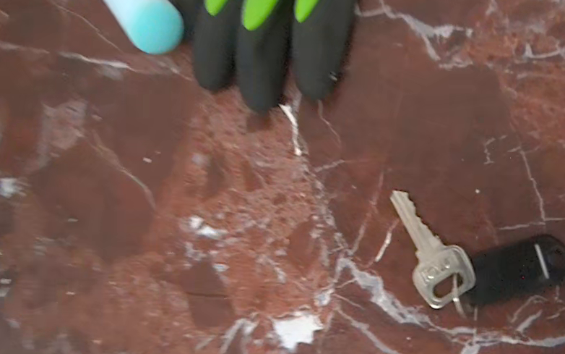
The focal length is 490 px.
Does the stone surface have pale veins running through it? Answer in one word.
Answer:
Yes
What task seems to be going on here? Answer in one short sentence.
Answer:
A gripper or gloved hand seems to be reaching over a stone surface, perhaps to pick something up.
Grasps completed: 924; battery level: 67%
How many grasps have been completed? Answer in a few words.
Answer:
924 grasps
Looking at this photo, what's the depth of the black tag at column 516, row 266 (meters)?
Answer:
0.193 metres
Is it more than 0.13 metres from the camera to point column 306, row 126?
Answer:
yes
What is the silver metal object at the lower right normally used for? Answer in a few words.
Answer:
opening a lock
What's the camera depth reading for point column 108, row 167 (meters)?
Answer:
0.277 metres
